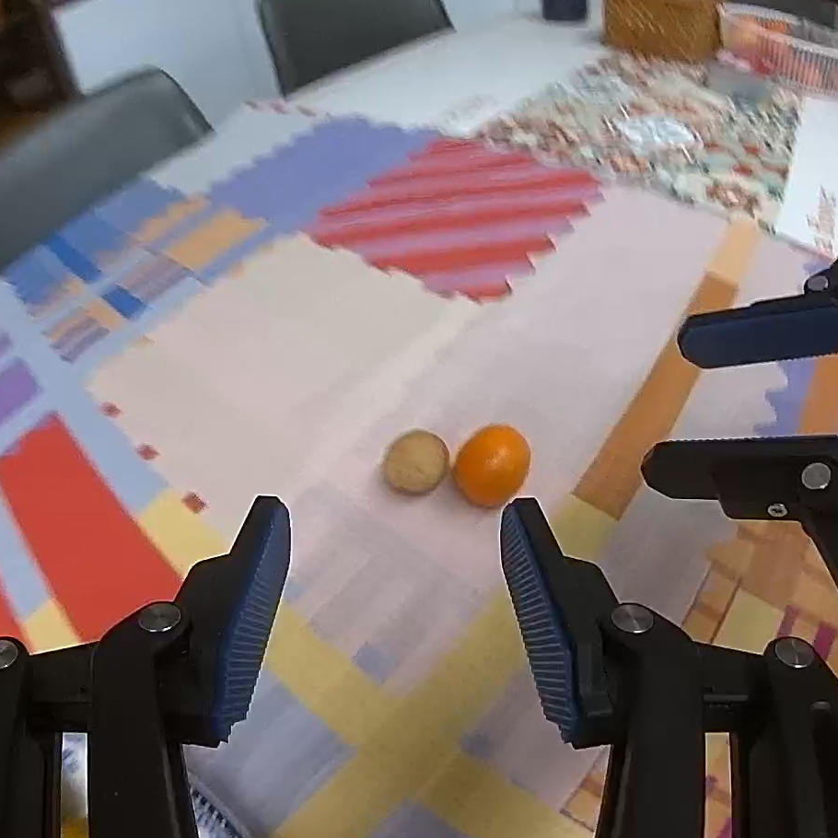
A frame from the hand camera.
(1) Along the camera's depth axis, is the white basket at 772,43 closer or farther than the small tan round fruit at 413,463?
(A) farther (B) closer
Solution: (A) farther
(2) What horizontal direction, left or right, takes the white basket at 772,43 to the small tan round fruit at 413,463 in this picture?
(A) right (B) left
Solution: (B) left
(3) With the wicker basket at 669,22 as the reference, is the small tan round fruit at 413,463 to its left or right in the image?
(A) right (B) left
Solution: (B) left
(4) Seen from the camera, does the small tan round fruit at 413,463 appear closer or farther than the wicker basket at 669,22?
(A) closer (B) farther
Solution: (A) closer
